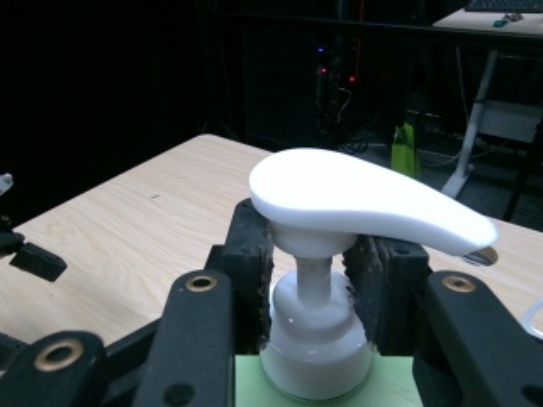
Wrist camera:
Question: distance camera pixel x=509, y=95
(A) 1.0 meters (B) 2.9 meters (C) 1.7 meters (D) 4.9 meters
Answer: C

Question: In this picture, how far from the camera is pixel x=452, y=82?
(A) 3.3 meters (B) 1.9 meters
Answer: B

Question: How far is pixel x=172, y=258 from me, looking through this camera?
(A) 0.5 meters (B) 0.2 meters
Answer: A

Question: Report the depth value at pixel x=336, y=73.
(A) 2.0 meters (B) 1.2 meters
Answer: A

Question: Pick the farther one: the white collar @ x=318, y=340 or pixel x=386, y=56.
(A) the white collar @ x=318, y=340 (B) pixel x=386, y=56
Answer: B

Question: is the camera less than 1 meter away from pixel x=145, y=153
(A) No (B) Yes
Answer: A

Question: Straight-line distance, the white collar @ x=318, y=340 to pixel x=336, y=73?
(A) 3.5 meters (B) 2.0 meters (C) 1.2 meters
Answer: B

